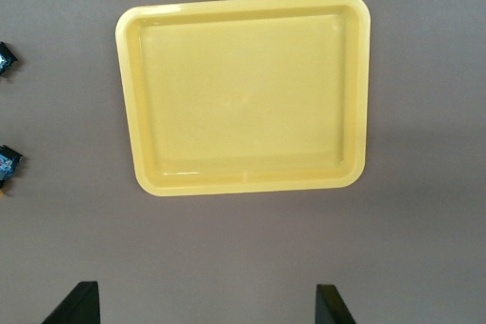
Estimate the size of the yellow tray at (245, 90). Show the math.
Real span ≈ 33.7 cm
Edge pixels: (126, 102), (367, 88)
Span in pixels = √((367 − 126)² + (102 − 88)²) = 241 px
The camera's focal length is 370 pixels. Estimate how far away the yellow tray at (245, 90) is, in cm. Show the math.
Distance = focal length × real span / span in pixels = 370 × 33.7 / 241 = 51.7 cm
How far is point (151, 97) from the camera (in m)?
0.54
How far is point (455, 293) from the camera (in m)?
0.63
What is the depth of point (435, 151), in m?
0.56
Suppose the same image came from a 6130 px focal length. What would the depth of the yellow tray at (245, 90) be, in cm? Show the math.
Distance = focal length × real span / span in pixels = 6130 × 33.7 / 241 = 857.2 cm
